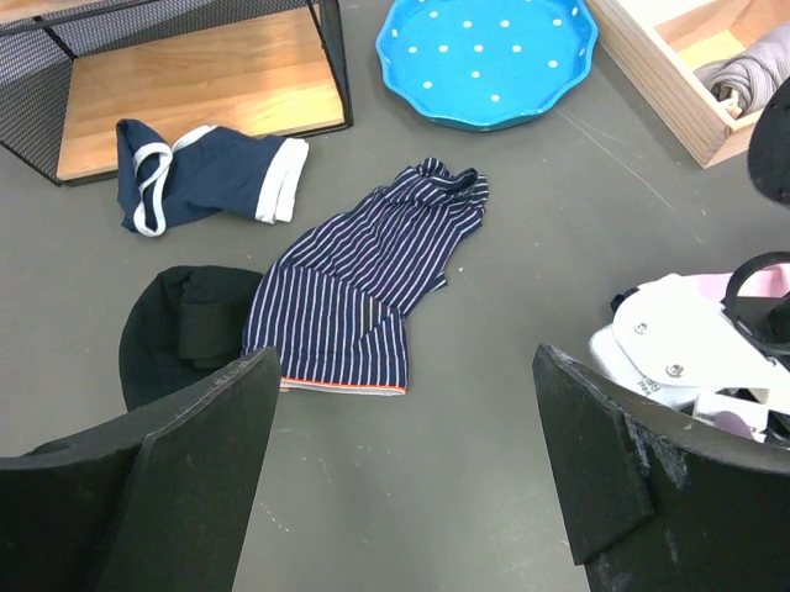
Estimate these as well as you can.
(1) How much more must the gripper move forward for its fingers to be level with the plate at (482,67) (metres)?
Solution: 0.366 metres more.
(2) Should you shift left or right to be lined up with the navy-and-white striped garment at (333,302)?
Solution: It's left for the navy-and-white striped garment at (333,302).
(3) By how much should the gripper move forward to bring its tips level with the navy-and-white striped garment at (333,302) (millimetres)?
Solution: Roughly 149 millimetres.
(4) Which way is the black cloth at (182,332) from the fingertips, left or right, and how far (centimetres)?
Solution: Probably 15.2 centimetres to the left.
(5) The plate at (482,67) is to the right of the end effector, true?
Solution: yes
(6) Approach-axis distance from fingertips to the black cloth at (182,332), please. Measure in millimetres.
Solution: 110 millimetres in the pointing direction.
